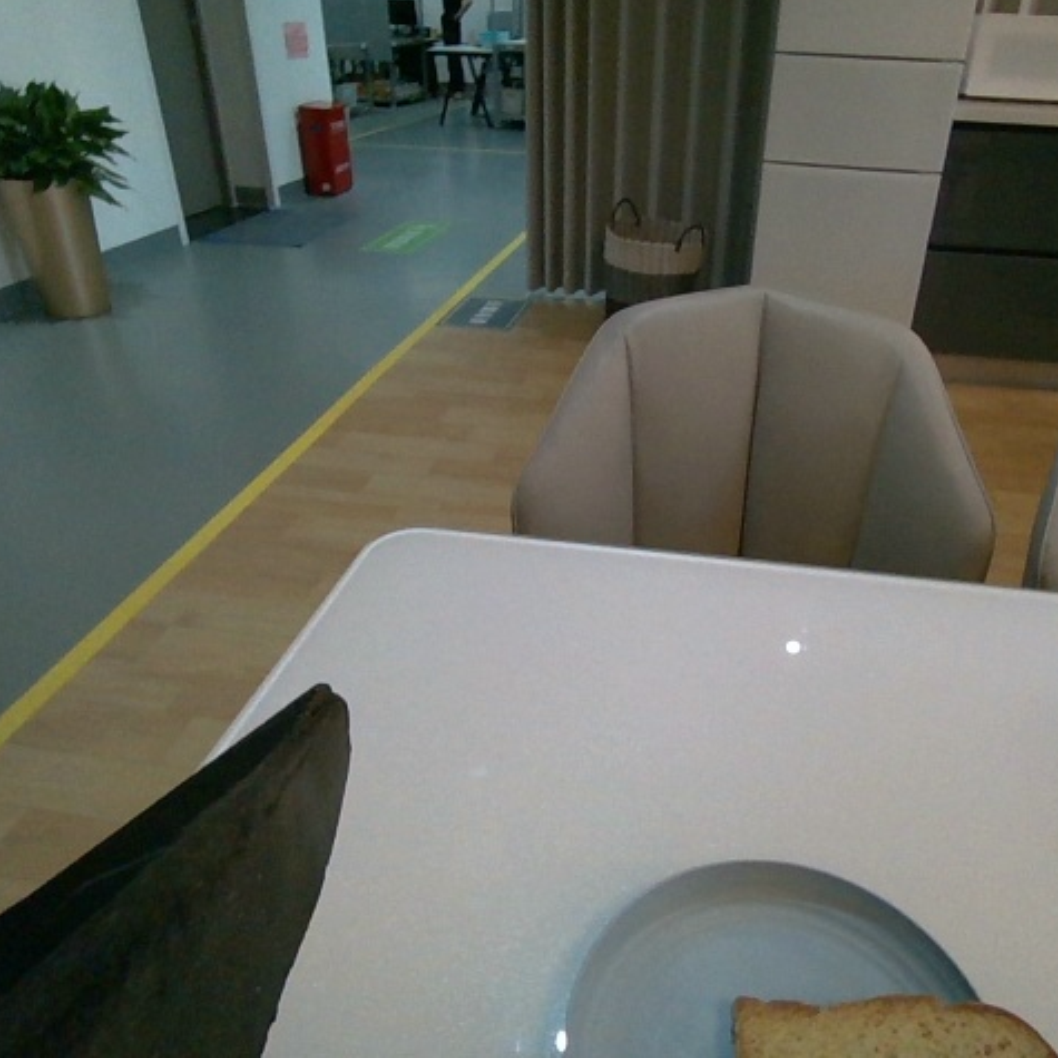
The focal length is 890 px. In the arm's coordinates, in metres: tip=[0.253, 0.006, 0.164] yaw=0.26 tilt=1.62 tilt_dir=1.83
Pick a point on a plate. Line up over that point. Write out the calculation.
Plate: at (651, 970)
Going straight down, the gripper lands: below the image
Error right in the image: about 0.017 m
Error up in the image: about 0.217 m
Image right, in the arm's axes = (cos(yaw), sin(yaw)) = (cos(0.26), sin(0.26)) = (0.966, 0.257)
Image up, in the arm's axes = (-sin(yaw), cos(yaw)) = (-0.257, 0.966)
Move = error right * image right + error up * image up = 0.017 * (0.966, 0.257) + 0.217 * (-0.257, 0.966) = (-0.039, 0.214) m
Goal = tip + move = (0.253, 0.006) + (-0.039, 0.214) = (0.214, 0.220) m
Distance to move = sqrt((-0.039)^2 + 0.214^2) = 0.218 m
Lined up to begin with (within 0.02 m)? 0.218 >= 0.02, so no
